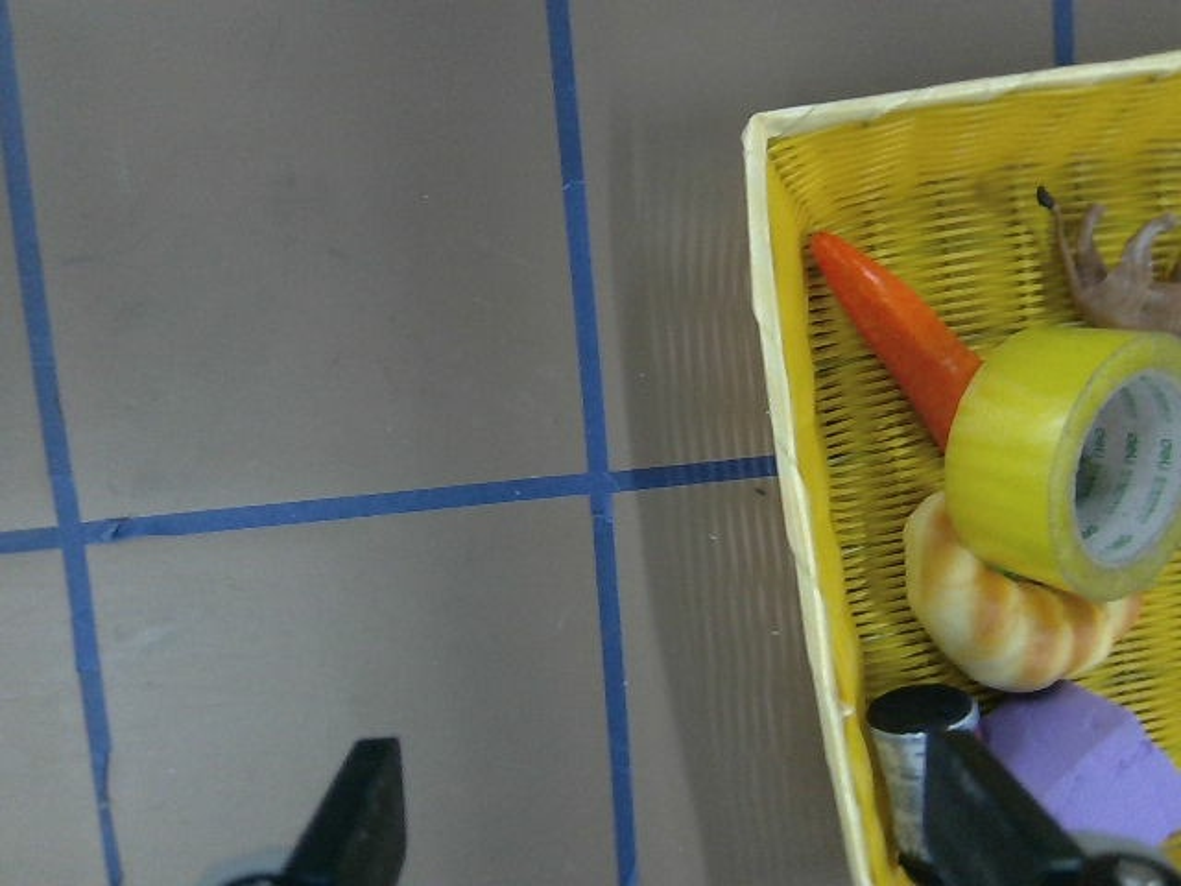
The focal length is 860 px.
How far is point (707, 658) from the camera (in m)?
0.41
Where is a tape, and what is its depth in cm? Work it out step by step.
Pixel: (1063, 478)
Endpoints: (1062, 327), (1062, 587)
Span in the image = 587 - 327 = 260 px
Physical span: about 10.5 cm
Distance from the camera = focal length * physical span / span in the image = 860 * 10.5 / 260 = 34.7 cm
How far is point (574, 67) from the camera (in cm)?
38.1
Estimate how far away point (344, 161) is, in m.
0.38
